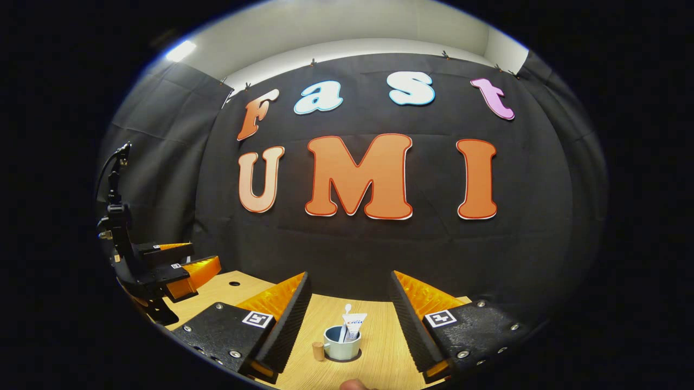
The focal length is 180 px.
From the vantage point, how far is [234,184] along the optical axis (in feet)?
2.203

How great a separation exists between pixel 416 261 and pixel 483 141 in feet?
1.555

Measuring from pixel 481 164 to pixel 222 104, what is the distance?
1300 mm

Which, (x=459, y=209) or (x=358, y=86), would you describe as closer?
(x=459, y=209)

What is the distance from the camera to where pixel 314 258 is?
1.792 ft

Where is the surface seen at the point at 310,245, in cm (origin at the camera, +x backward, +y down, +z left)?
(-54.7, 17.4, 12.9)

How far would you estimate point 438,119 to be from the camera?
427mm

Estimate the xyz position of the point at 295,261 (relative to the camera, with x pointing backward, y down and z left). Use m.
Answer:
(-0.565, 0.254, 0.192)

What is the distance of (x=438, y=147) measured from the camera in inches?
16.89

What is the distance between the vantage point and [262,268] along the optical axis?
2.011 feet

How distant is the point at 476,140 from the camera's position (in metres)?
0.394

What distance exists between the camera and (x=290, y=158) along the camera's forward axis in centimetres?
56.1

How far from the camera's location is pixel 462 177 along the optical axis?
41.5 cm

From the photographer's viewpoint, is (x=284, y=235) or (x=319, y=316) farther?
(x=284, y=235)

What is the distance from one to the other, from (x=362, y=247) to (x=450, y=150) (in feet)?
1.376

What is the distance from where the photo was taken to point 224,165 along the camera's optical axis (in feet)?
2.143

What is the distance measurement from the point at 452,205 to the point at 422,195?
96mm

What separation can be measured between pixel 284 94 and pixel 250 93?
0.315m

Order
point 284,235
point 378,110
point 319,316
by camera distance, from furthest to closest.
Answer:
1. point 284,235
2. point 378,110
3. point 319,316

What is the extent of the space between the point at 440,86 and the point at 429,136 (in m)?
0.271

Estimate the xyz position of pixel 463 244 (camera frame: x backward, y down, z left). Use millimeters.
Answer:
(-426, 155, -346)

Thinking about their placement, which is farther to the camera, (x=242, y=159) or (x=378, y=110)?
(x=242, y=159)

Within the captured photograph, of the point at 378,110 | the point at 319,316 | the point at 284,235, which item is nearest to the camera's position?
the point at 319,316
